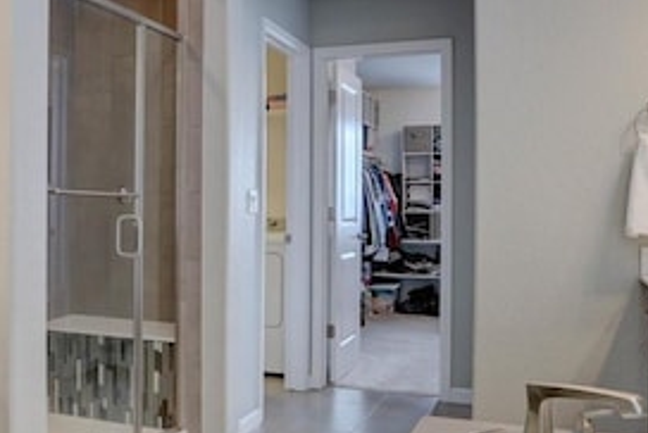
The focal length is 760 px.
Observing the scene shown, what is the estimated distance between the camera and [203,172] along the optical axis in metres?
3.39

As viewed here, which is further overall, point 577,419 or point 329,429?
point 329,429

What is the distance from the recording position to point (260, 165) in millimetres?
4002

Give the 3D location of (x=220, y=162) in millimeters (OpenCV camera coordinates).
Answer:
(-474, -242, 3385)

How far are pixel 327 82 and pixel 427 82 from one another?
3.83 metres

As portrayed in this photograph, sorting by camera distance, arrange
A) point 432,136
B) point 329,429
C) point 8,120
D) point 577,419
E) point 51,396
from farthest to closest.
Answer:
1. point 432,136
2. point 329,429
3. point 51,396
4. point 8,120
5. point 577,419

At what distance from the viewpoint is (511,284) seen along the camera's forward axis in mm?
3050

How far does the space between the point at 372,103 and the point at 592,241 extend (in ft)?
18.3

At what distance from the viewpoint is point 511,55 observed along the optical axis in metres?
3.06

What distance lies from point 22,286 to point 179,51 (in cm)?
155

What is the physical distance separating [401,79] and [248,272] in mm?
4977

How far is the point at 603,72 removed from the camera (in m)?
2.97

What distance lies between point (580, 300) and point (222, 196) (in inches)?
59.0

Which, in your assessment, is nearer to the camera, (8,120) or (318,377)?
(8,120)

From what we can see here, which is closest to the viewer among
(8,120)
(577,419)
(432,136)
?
(577,419)

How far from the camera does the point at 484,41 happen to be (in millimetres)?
3089

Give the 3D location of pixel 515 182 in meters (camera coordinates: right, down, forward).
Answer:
(0.72, -0.14, 3.05)

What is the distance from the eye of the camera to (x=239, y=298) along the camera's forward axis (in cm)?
359

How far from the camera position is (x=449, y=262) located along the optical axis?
456 cm

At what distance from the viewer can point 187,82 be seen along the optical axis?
11.1 feet

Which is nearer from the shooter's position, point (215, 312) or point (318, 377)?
point (215, 312)

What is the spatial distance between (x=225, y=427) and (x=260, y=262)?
0.89 meters

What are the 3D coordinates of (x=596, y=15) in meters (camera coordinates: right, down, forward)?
(0.99, -0.75, 2.98)
